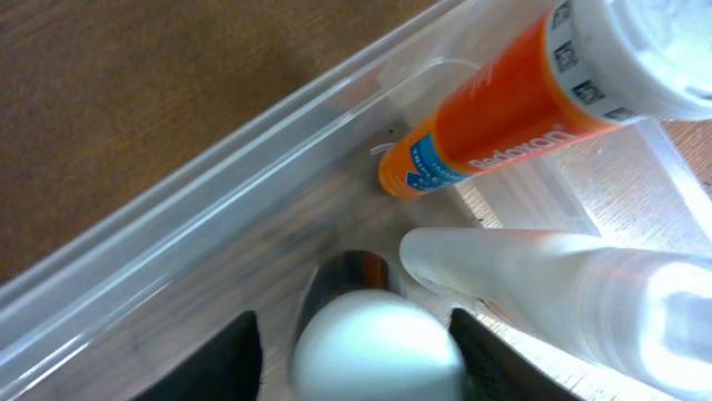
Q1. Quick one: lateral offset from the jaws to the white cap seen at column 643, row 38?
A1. 4.1 centimeters to the right

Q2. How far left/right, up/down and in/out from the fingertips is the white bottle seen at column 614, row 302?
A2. 5.8 centimeters to the right, then 1.7 centimeters up, then 0.9 centimeters back

